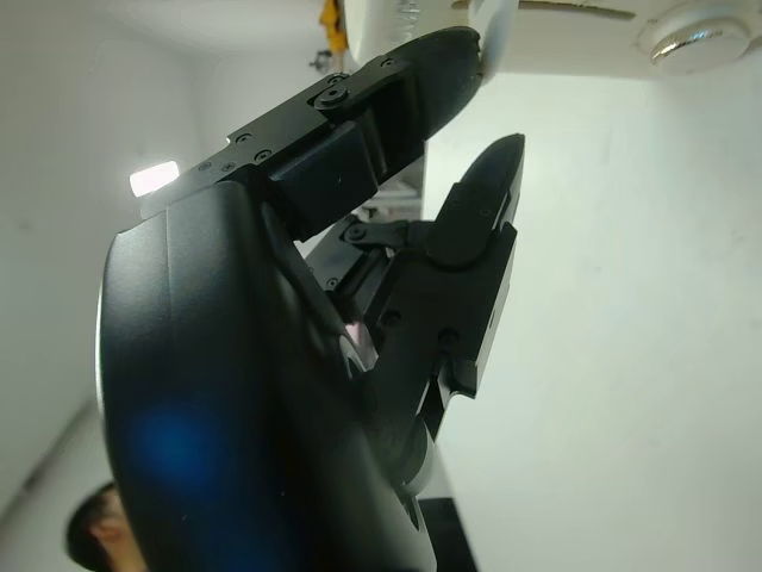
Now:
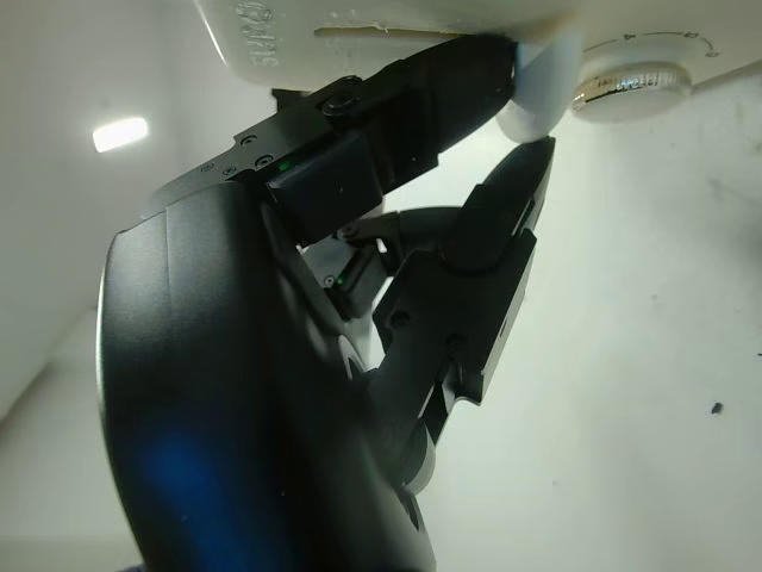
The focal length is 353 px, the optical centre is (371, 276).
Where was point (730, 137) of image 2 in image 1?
out of view
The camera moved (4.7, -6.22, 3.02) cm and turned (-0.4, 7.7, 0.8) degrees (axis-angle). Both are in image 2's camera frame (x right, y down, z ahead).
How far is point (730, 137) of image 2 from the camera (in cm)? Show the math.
Match in image 1: out of view, so can't triangulate
Depth by eye ~ 17.6 cm
